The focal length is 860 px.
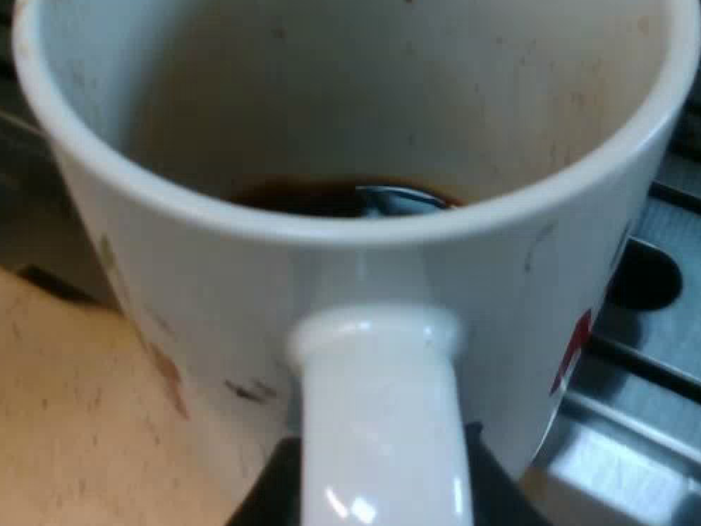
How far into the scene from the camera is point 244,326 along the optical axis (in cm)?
10.6

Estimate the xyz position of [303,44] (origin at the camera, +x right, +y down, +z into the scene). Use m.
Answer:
(-0.009, -0.042, 0.170)

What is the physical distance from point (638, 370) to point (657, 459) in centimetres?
2.2

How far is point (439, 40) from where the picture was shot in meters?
0.169

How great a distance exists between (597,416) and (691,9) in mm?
94

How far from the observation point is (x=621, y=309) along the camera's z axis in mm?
199

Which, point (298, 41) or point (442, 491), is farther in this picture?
point (298, 41)

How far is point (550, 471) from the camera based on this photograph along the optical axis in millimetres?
182

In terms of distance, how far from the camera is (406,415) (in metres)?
0.090

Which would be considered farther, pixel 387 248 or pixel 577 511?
pixel 577 511

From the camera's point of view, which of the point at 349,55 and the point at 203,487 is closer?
the point at 349,55

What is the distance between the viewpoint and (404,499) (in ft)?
0.267

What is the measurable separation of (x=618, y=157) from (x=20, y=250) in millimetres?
202

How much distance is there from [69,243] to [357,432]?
0.176 metres

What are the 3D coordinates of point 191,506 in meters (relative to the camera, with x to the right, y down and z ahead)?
(-0.044, 0.067, 0.235)

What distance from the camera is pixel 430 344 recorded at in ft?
0.320

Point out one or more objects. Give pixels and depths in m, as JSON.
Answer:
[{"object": "mug", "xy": [327, 301], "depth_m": 0.098}]

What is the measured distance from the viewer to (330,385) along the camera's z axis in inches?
3.63
